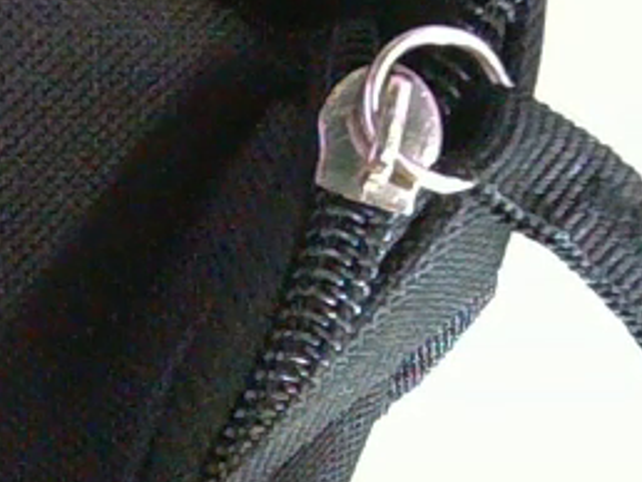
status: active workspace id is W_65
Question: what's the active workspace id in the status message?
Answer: the active workspace id is W_65.

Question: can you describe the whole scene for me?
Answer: it's a close-up of a black fabric item with a coiled zipper running up through the middle. a silver slider with a metal ring sits near the top, and a black woven strap or pull extends off to the right. the background on the right is plain and very pale.

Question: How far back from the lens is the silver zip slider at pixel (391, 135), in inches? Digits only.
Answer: 3

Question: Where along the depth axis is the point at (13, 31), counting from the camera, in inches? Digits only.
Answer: 4

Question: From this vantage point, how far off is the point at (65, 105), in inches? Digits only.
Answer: 4

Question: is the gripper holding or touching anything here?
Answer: no gripper is visible in the photo, so it can't be seen holding or touching anything.

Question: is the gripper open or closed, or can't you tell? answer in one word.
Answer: unclear

